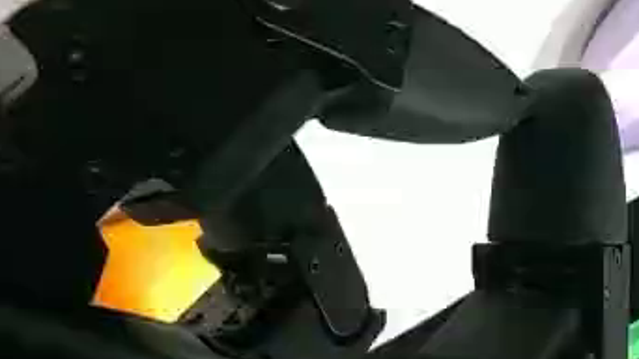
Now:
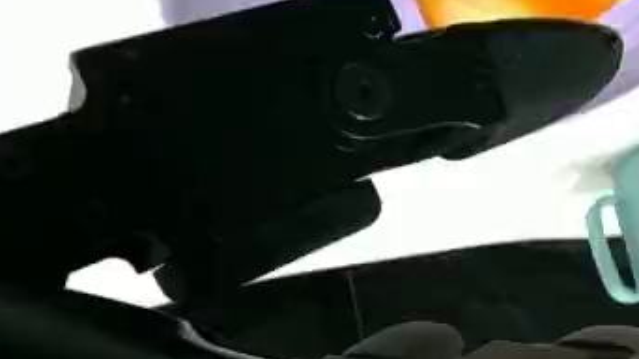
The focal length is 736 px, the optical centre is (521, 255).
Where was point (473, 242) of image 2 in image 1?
out of view
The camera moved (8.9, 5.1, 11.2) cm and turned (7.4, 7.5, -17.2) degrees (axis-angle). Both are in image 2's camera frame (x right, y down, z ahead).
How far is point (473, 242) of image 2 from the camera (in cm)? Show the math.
In image 1: out of view, so can't triangulate
Depth ≈ 54.2 cm
